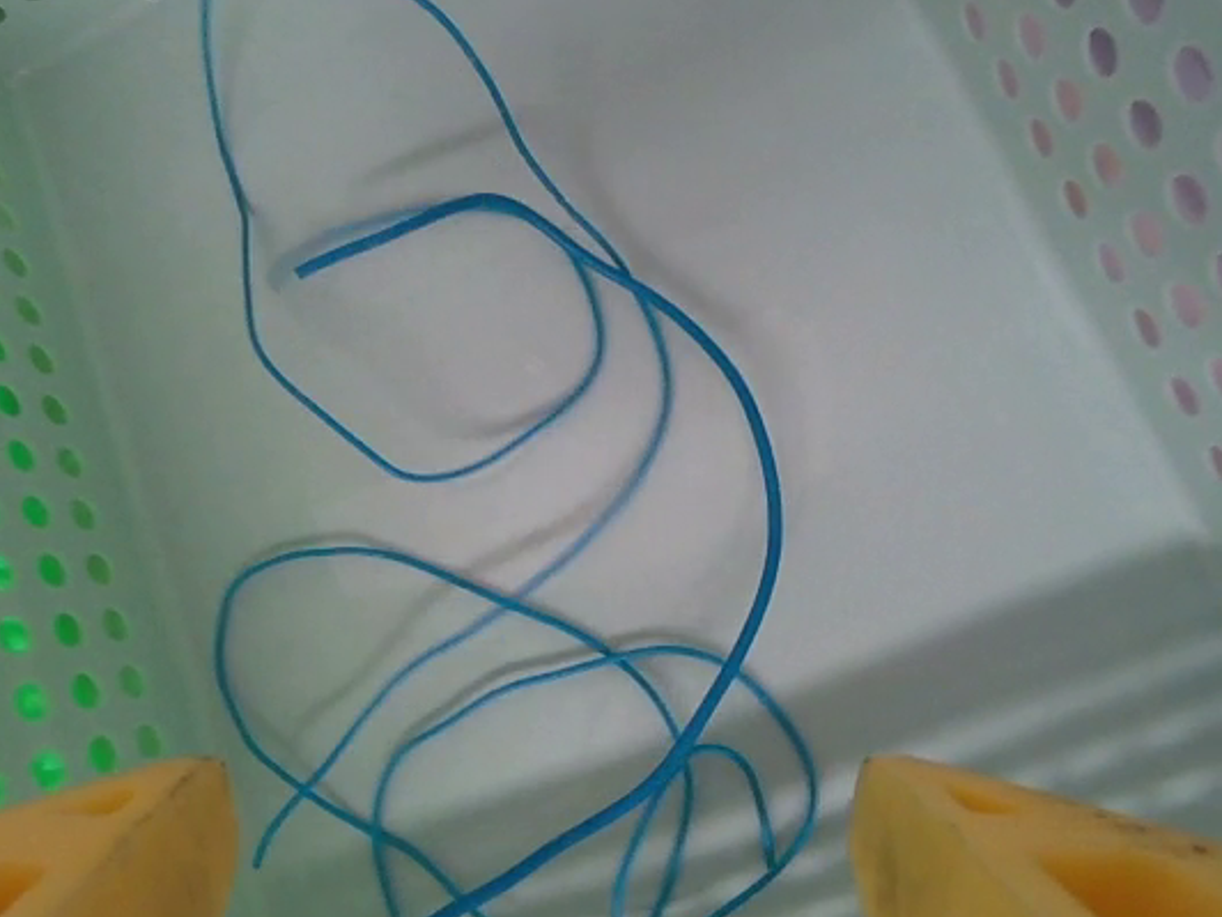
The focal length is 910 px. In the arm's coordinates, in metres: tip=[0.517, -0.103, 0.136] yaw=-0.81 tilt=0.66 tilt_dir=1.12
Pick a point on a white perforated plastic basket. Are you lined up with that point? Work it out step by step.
White perforated plastic basket: pixel (933, 150)
Where the gripper would land if it went straight down: (676, 693)
Error right in the picture ≈ 0.063 m
Error up in the picture ≈ 0.123 m
Picture right, in the arm's axes = (cos(yaw), sin(yaw)) = (cos(-0.81), sin(-0.81)) = (0.689, -0.724)
Picture up, in the arm's axes = (-sin(yaw), cos(yaw)) = (0.724, 0.689)
Move = error right · picture right + error up · picture up = 0.063 · (0.689, -0.724) + 0.123 · (0.724, 0.689) = (0.132, 0.039) m
New position = tip + move = (0.517, -0.103) + (0.132, 0.039) = (0.649, -0.064) m
Length of the move = √(0.132² + 0.039²) = 0.138 m
Lined up (within 0.02 m)? 0.138 ≥ 0.02, so no
